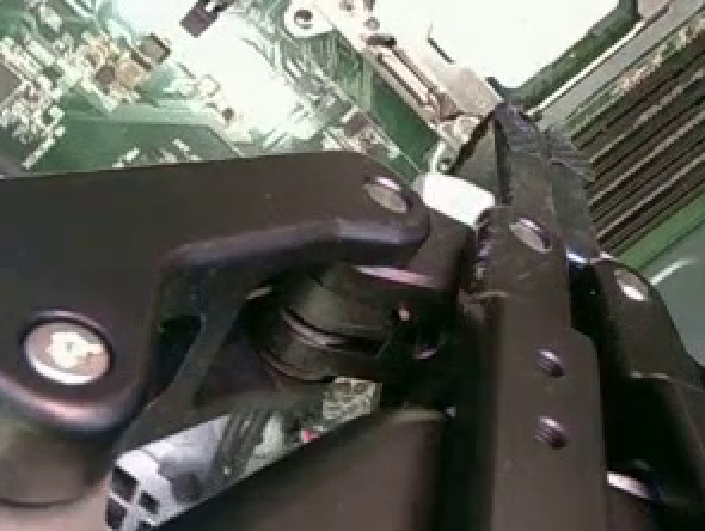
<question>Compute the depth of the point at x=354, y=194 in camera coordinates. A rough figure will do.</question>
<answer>That's 11 centimeters.</answer>
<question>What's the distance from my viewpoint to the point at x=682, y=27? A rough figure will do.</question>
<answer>I'd estimate 24 centimeters.</answer>
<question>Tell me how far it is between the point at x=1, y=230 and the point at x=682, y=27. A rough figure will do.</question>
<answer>roughly 20 centimeters</answer>
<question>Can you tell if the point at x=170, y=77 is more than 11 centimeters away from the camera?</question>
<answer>Yes.</answer>
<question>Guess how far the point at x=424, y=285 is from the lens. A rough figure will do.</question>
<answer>The depth is 11 centimeters.</answer>
